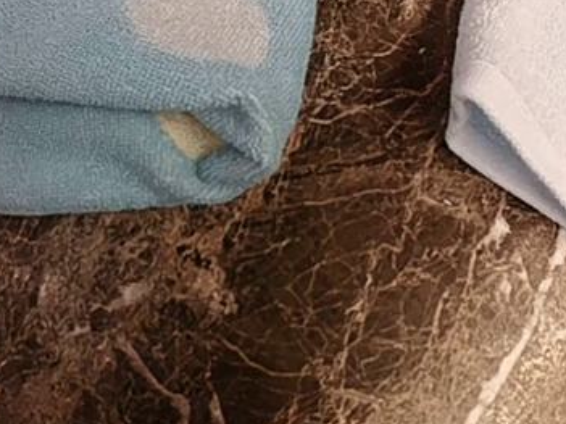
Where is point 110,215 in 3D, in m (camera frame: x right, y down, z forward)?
(-0.055, 0.001, 0.171)

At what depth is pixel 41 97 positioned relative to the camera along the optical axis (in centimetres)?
14.5

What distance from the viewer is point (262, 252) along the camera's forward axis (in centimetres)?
17.1

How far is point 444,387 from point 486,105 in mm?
87

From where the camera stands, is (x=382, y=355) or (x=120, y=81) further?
(x=382, y=355)

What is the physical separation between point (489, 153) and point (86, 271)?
0.445 ft

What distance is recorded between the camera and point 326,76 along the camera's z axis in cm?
18.4

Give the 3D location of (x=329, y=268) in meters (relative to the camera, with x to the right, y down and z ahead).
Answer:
(0.015, 0.017, 0.171)

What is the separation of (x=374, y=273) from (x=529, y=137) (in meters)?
0.065

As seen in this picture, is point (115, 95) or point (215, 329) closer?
point (115, 95)

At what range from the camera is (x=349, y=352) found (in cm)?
16.6

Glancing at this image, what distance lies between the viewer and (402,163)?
17.9 cm

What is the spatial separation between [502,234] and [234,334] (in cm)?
9.4

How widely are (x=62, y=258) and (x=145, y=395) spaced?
51mm

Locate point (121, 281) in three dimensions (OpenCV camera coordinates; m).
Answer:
(-0.050, 0.022, 0.167)

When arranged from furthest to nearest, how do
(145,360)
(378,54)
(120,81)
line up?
(378,54), (145,360), (120,81)

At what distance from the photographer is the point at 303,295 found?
0.169 m

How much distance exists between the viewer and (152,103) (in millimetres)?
145

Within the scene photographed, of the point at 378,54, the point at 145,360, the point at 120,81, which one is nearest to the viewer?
the point at 120,81

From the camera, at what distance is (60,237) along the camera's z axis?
168 mm

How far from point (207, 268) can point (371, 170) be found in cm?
6.1

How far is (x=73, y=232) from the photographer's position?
169 millimetres
